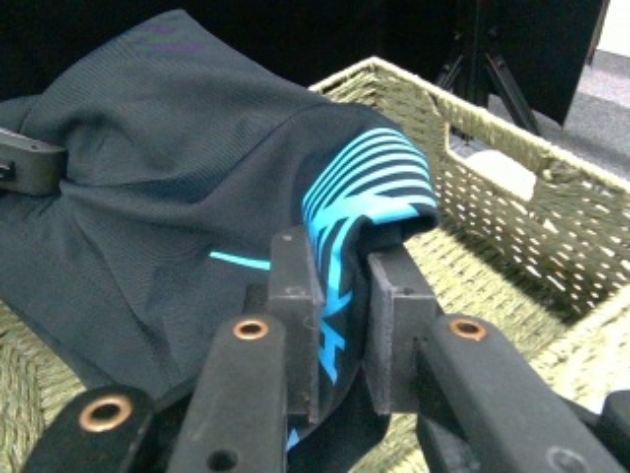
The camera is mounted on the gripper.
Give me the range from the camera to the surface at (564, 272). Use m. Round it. 0.29 metres
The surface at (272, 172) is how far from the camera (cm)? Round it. 15 centimetres
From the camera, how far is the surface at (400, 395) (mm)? 79 millimetres
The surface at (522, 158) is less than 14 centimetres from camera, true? Nope
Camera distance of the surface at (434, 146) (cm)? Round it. 34 centimetres
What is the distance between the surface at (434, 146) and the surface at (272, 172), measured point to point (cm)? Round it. 23 centimetres
